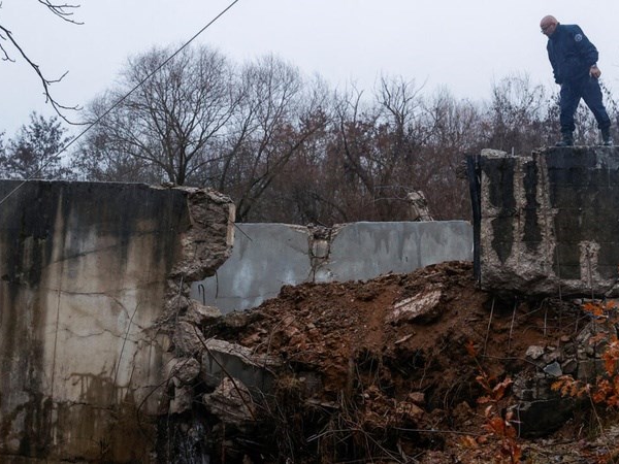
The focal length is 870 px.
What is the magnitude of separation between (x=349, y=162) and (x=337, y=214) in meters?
1.66

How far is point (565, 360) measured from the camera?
262 inches

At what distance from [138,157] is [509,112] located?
10711mm

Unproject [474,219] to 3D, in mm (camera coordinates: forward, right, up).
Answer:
(7159, 1363, 107)

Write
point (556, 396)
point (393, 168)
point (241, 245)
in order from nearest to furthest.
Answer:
point (556, 396), point (241, 245), point (393, 168)

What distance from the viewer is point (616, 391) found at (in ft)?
17.1

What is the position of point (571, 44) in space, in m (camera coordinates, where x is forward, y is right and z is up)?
(7.97, 2.42, 1.73)

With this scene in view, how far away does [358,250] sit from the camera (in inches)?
486

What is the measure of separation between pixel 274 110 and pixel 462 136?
5711 millimetres

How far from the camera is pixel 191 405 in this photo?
6.74 meters

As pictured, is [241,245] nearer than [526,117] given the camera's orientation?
Yes

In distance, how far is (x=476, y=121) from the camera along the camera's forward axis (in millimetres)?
25527

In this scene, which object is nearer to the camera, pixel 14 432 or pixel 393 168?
pixel 14 432

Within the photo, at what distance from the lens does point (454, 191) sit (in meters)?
21.7

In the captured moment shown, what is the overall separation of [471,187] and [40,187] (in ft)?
11.4

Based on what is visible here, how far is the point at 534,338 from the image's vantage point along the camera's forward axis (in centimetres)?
688

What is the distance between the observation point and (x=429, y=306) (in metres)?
7.33

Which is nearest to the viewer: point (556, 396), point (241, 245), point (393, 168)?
point (556, 396)

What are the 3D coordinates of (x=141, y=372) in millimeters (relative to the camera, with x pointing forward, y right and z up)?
(6724, -1287, -1082)

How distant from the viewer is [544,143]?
72.6 feet

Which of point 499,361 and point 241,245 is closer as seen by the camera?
point 499,361

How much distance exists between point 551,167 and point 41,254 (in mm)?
4110

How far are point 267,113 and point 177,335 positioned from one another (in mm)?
19934
